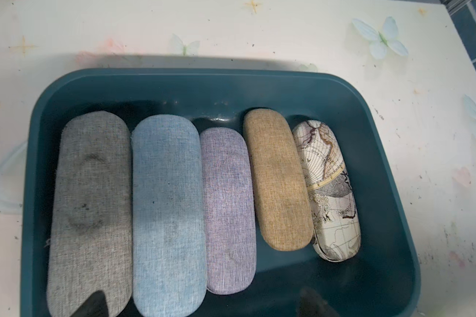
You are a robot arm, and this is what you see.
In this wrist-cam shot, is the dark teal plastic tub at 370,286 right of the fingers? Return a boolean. true
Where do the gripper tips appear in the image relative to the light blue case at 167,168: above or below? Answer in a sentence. In the image, the gripper tips are below the light blue case at 167,168.
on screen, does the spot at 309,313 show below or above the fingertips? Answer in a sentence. In the photo, the spot at 309,313 is below the fingertips.
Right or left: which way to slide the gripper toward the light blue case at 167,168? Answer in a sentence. The lateral correction needed for the light blue case at 167,168 is to the left.
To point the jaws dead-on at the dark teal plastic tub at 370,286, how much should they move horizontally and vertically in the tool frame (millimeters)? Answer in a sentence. To line the gripper up with the dark teal plastic tub at 370,286 in its own frame, it should move 180 mm to the right and 152 mm down.
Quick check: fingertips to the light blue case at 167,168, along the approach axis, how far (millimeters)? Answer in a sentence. In the pointing direction, the distance still to close between the jaws and the light blue case at 167,168 is 116 mm.
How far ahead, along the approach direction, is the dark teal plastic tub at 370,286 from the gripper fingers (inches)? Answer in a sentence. The approach depth from the fingertips to the dark teal plastic tub at 370,286 is about 4.4 in.
